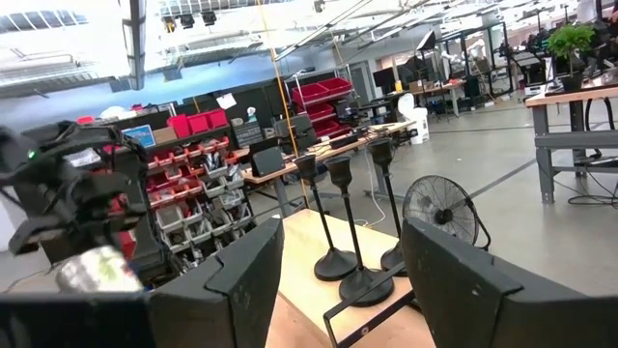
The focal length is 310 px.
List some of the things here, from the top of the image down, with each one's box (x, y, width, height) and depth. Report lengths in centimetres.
green potted plant: [548, 24, 46, 68], 196.1 cm
black monitor: [373, 68, 23, 21], 513.5 cm
red storage bin: [318, 77, 34, 18], 486.7 cm
wooden workbench: [525, 78, 93, 126], 219.8 cm
red storage bin: [293, 83, 36, 22], 478.7 cm
red storage bin: [306, 103, 28, 17], 464.8 cm
red storage bin: [205, 109, 23, 20], 239.5 cm
red storage bin: [187, 113, 23, 21], 231.3 cm
red storage bin: [167, 114, 24, 24], 225.5 cm
red storage bin: [314, 120, 25, 17], 440.6 cm
wooden workbench: [242, 122, 172, 63], 270.4 cm
cardboard box: [153, 127, 25, 17], 220.9 cm
black candlestick holder: [367, 138, 40, 138], 37.7 cm
black candlestick holder: [295, 155, 61, 126], 44.6 cm
black candlestick holder: [324, 157, 70, 149], 38.5 cm
black fan: [403, 175, 89, 75], 200.5 cm
wooden workbench: [268, 210, 167, 138], 40.6 cm

